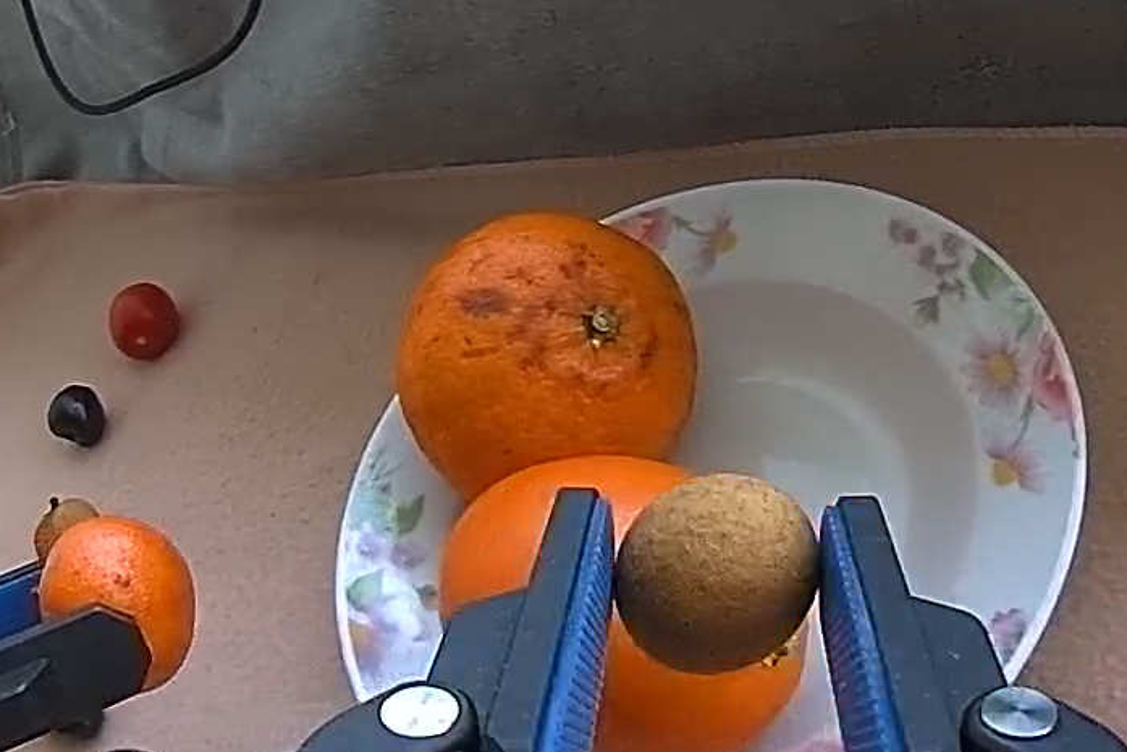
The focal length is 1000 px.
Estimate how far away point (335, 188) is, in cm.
37.7
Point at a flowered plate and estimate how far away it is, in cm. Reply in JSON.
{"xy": [872, 348], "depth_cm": 24.4}
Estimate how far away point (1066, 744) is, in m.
0.07
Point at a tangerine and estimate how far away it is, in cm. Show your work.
Pixel: (548, 333)
Opposite edges: (395, 379), (688, 311)
Size in pixels = sqrt((688 - 395)**2 + (379 - 311)**2) = 301 px
Actual size ~ 7.0 cm
Distance = focal length * actual size / size in pixels = 1000 * 7.0 / 301 = 23.3 cm
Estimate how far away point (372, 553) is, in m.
0.23
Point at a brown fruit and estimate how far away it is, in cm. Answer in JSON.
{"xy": [718, 566], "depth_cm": 11.4}
